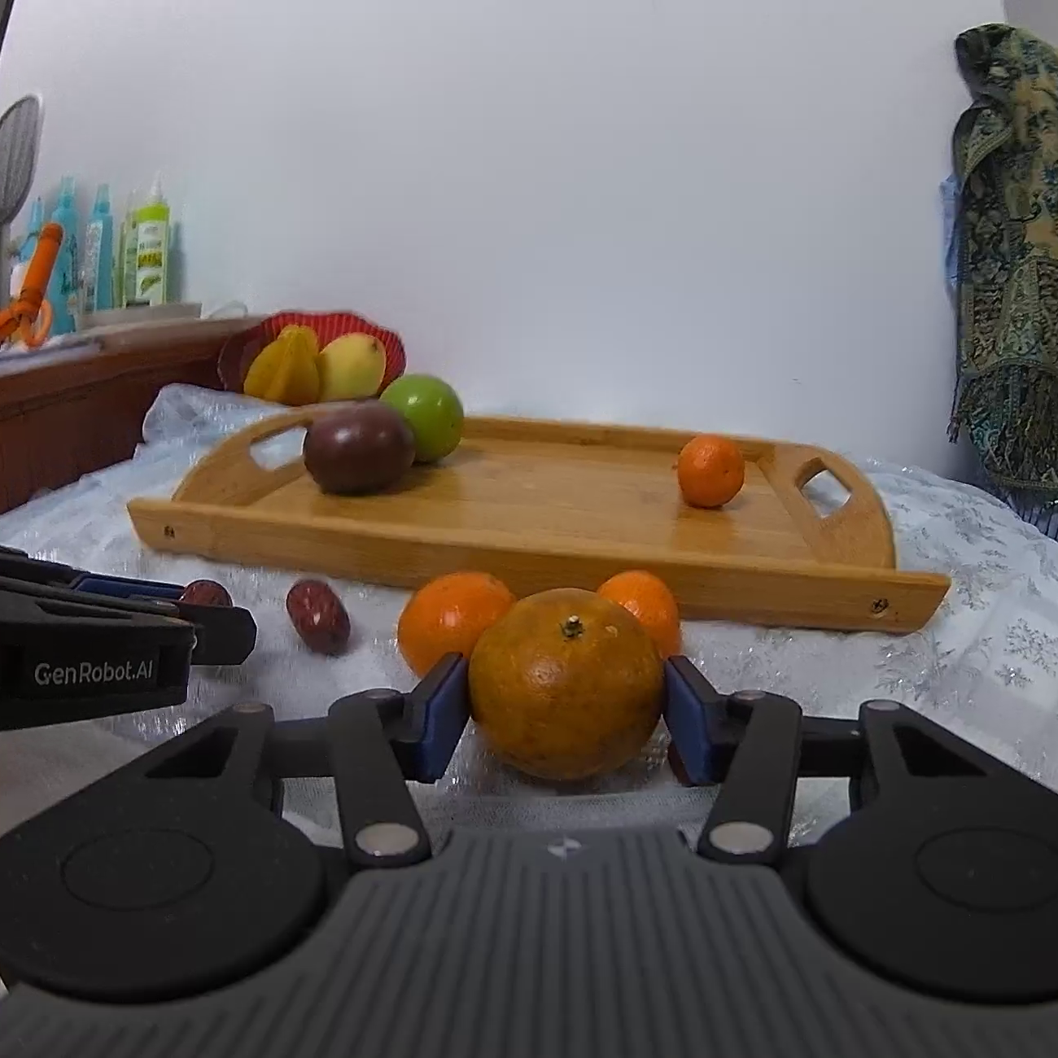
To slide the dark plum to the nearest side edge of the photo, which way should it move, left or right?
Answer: left
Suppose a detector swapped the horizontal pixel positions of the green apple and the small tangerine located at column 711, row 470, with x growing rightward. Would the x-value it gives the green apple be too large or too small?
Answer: too large
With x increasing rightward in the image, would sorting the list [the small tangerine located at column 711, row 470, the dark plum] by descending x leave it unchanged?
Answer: yes
